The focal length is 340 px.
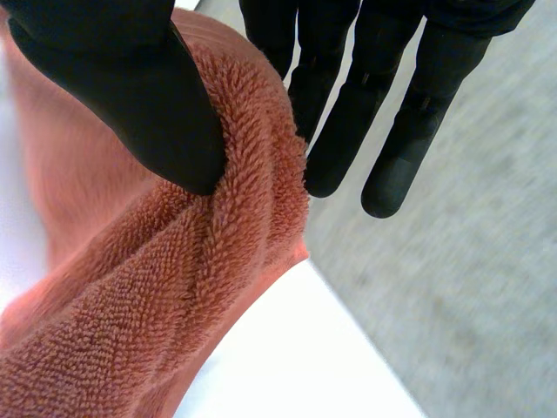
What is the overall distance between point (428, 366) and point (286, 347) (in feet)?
1.012

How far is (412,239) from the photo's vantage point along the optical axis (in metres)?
0.640

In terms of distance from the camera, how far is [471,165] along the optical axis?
0.586 meters

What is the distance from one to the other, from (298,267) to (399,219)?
21.8cm

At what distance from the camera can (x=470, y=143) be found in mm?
586

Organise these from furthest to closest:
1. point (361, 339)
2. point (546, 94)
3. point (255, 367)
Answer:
point (361, 339) → point (546, 94) → point (255, 367)

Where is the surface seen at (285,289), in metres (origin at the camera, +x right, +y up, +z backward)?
(0.017, -0.147, -0.606)

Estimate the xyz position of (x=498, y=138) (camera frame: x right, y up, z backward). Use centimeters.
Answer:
(37.1, 11.3, -56.5)

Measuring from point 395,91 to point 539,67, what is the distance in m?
0.219

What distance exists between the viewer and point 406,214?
0.644m

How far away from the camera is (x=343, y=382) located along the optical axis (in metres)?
0.536

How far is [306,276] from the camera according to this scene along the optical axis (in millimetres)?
694

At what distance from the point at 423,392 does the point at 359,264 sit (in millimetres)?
261

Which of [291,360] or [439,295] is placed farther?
[439,295]

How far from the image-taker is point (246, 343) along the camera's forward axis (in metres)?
0.453

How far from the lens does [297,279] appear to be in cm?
66.4

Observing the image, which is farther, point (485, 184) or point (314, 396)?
point (485, 184)

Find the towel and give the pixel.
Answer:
[175, 288]
